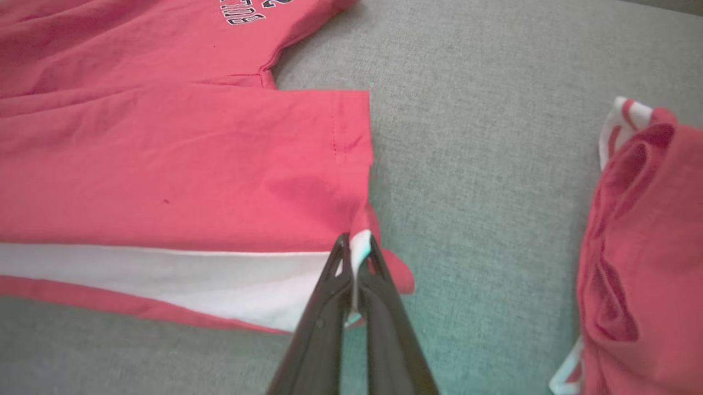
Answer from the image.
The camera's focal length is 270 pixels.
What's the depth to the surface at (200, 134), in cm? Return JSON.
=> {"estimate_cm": 15.1}
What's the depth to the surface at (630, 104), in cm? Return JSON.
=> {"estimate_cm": 11.7}
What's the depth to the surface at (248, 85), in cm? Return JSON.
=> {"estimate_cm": 16.6}
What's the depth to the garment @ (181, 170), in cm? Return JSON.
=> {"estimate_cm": 14.5}
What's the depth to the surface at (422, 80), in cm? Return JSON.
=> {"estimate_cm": 16.4}
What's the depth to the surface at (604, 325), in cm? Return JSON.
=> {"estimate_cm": 9.8}
